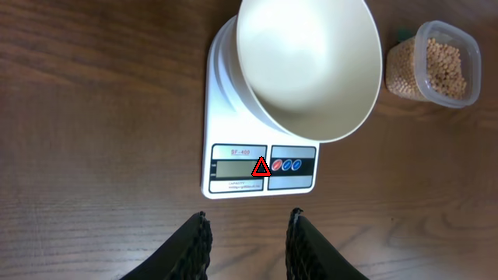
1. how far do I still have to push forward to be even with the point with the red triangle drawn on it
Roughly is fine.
19 centimeters
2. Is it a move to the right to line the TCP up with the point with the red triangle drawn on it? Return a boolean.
true
